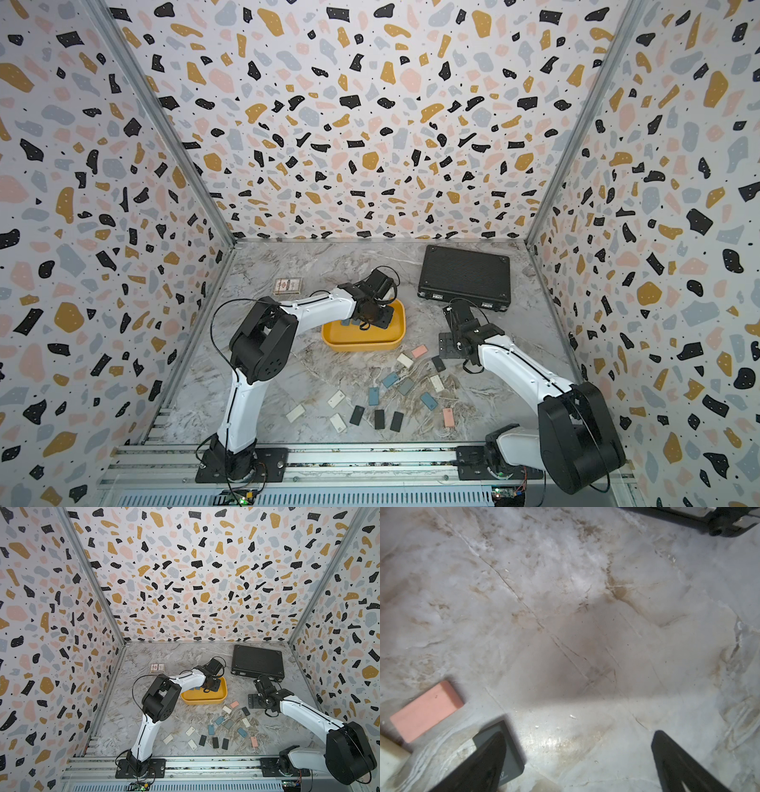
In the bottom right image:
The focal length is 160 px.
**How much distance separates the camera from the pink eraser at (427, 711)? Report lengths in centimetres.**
Estimated at 13.5 centimetres.

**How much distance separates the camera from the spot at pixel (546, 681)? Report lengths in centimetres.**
Estimated at 14.8 centimetres.

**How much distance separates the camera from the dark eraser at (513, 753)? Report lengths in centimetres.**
Estimated at 13.8 centimetres.

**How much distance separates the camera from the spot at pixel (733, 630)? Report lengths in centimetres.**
Estimated at 15.5 centimetres.

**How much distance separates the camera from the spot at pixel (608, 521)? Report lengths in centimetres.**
Estimated at 14.9 centimetres.

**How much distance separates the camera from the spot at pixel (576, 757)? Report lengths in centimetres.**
Estimated at 15.0 centimetres.

